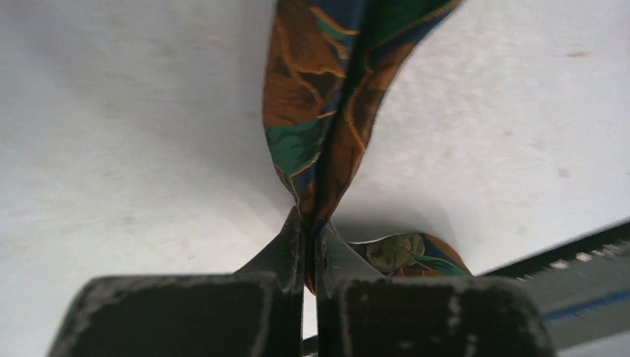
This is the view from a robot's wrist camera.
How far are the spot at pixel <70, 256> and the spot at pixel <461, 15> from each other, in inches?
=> about 8.1 inches
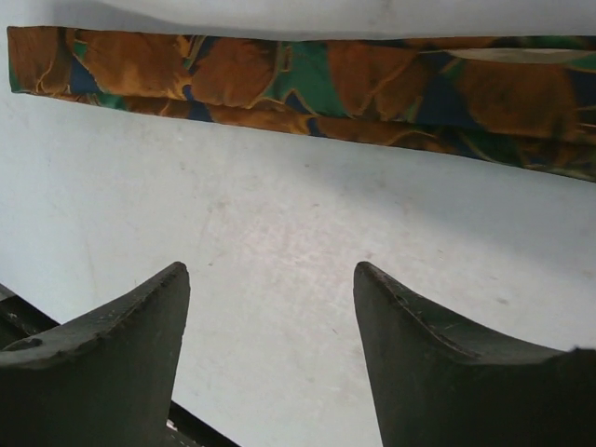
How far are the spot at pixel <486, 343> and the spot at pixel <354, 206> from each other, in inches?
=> about 4.7 inches
